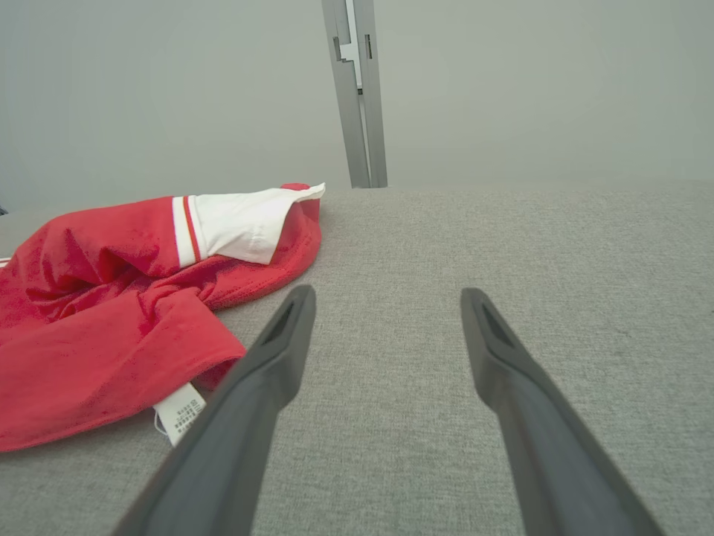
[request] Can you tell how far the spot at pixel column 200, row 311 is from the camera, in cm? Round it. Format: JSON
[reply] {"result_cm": 20}
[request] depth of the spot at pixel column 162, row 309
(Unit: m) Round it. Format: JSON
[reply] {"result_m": 0.21}
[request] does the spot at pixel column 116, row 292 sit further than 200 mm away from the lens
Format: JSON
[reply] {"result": true}
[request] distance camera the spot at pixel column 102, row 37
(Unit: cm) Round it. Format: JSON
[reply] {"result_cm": 66}
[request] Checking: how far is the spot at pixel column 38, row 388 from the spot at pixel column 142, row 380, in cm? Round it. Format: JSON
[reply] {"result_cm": 6}
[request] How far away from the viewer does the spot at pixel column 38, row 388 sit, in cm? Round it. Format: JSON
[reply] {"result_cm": 19}
